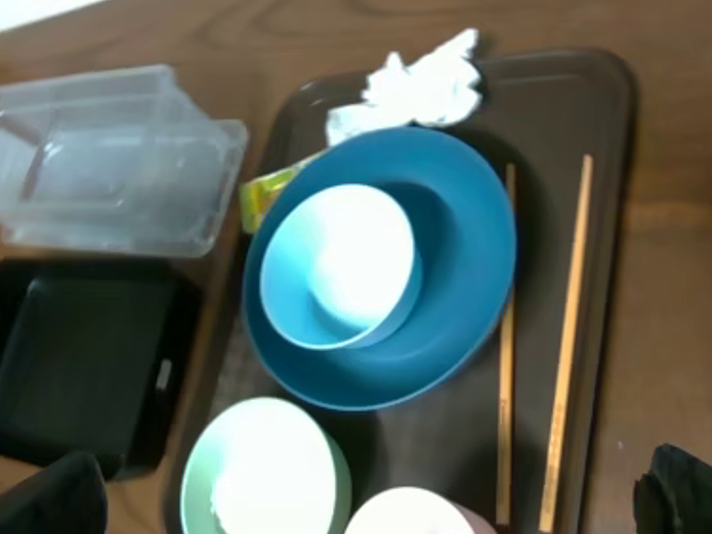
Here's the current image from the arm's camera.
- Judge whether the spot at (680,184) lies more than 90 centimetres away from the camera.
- no
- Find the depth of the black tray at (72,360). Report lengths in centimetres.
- about 58.3 centimetres
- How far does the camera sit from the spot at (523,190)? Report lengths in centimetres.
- about 42.9 centimetres
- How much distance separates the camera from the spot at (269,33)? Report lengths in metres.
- about 0.627 metres
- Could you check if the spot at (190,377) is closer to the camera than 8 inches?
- no
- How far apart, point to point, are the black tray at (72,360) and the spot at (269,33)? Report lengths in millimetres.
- about 376 millimetres
